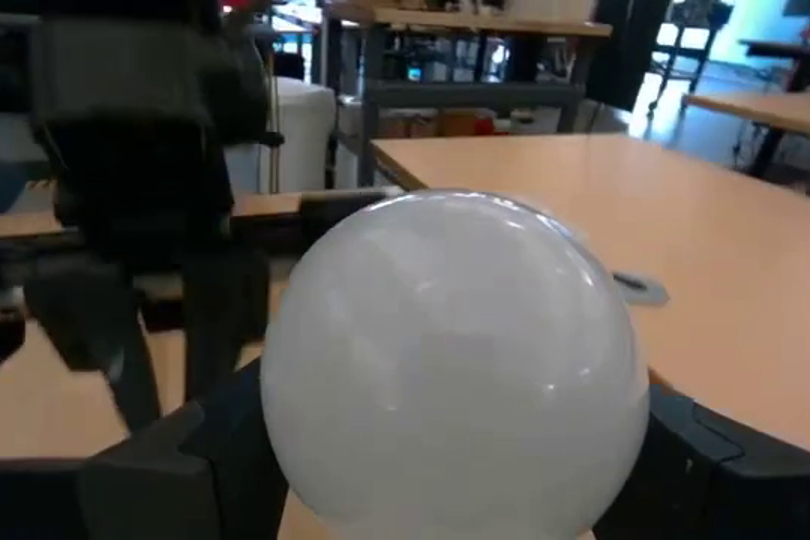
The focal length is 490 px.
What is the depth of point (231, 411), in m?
0.071
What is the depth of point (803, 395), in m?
0.430
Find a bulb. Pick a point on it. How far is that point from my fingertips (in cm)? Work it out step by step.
Where the fingertips would meet: at (425, 354), depth ≈ 10.9 cm
Bulb: at (455, 375), depth ≈ 6.6 cm
Forward = object depth - fingertip depth = 6.6 - 10.9 = -4.3 cm
Right of the fingertips ≈ 0.0 cm
Down from the fingertips ≈ -0.4 cm
Straight-line distance = sqrt(forward^2 + right^2 + down^2) = sqrt((-4.3)^2 + 0.0^2 + (-0.4)^2) = 4.3 cm
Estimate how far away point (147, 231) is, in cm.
18.3
